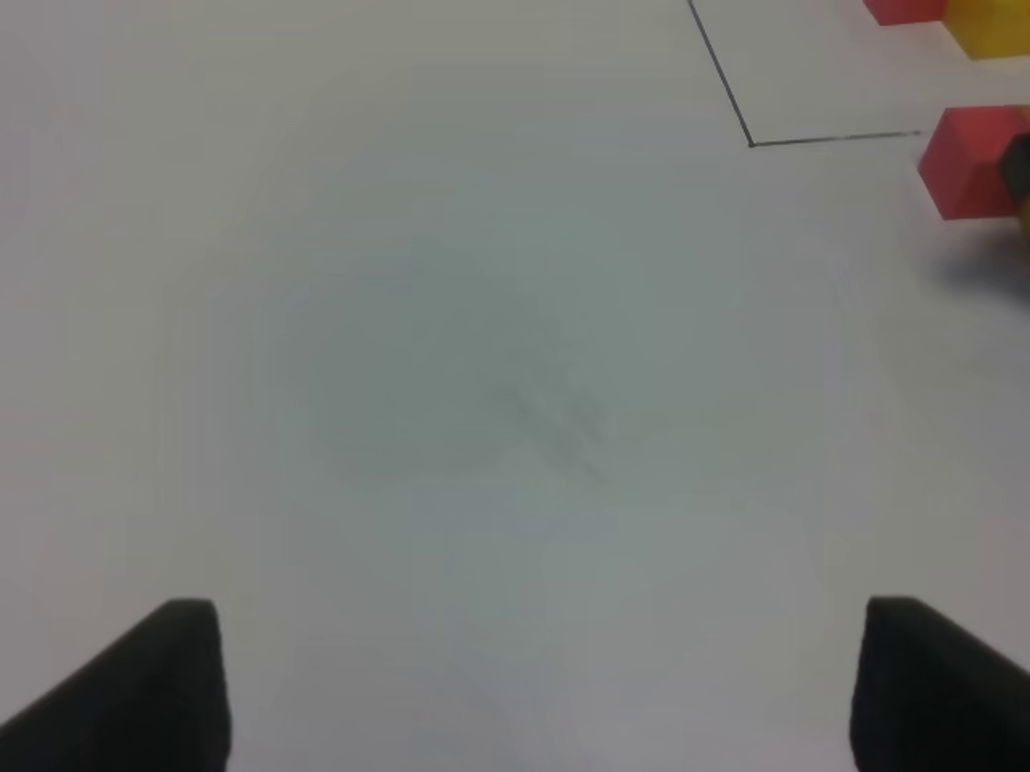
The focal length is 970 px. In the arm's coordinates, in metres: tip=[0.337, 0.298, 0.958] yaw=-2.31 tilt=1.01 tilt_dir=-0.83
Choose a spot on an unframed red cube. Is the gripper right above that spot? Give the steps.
Unframed red cube: at (971, 140)
Going straight down, the gripper lands: below the image
Gap right in the image ~ 0.242 m
Gap up in the image ~ 0.321 m
Image right, in the arm's axes = (cos(yaw), sin(yaw)) = (cos(-2.31), sin(-2.31)) = (-0.674, -0.739)
Image up, in the arm's axes = (-sin(yaw), cos(yaw)) = (0.739, -0.674)
Move = gap right * image right + gap up * image up = 0.242 * (-0.674, -0.739) + 0.321 * (0.739, -0.674) = (0.074, -0.395) m
Goal = tip + move = (0.337, 0.298) + (0.074, -0.395) = (0.411, -0.097) m
Length of the move = sqrt(0.074**2 + (-0.395)**2) = 0.402 m
Lined up (within 0.02 m)? 0.402 >= 0.02, so no
